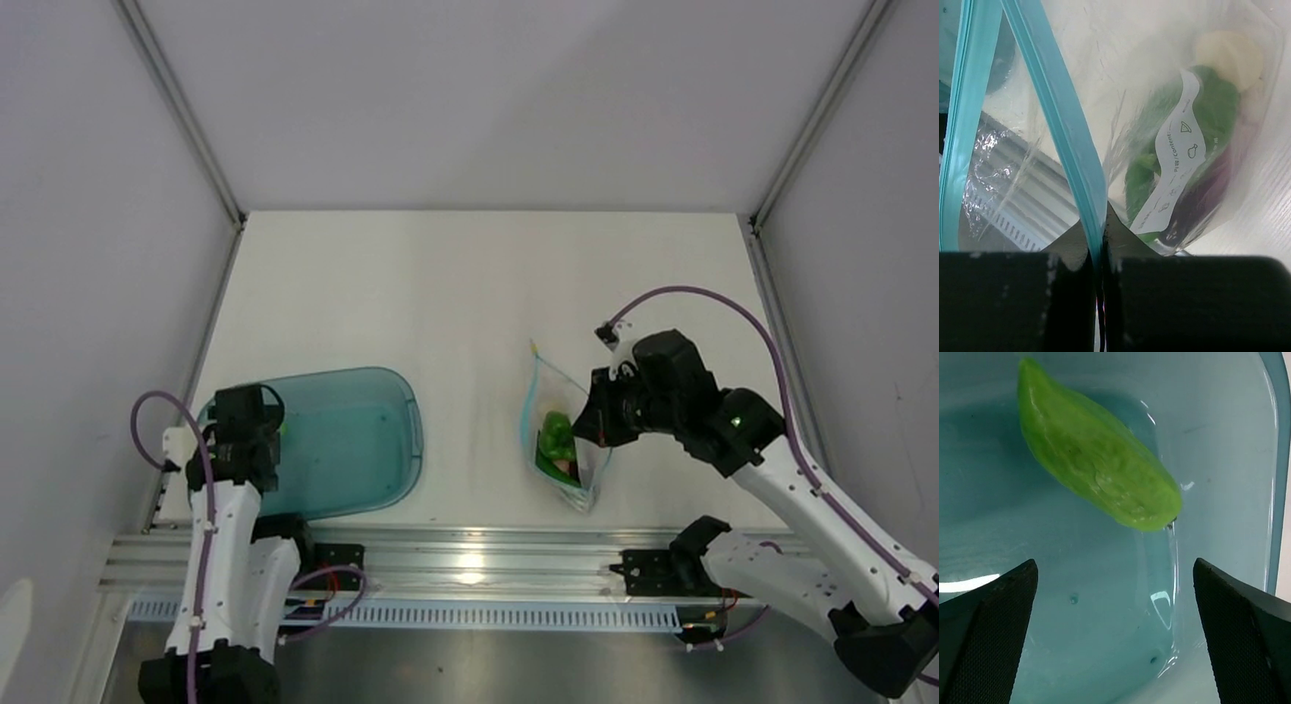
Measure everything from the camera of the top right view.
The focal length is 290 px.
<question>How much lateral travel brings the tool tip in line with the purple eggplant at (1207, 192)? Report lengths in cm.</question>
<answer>Right 11.2cm</answer>
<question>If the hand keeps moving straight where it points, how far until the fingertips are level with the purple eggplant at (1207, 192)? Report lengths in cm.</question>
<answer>9.3cm</answer>
